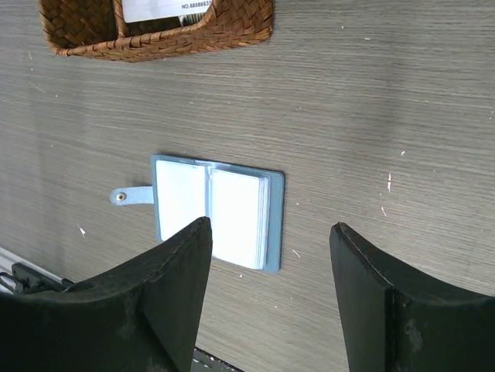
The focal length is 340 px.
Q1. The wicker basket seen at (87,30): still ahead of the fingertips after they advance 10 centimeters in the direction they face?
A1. Yes

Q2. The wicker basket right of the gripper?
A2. No

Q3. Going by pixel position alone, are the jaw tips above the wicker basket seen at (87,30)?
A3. No

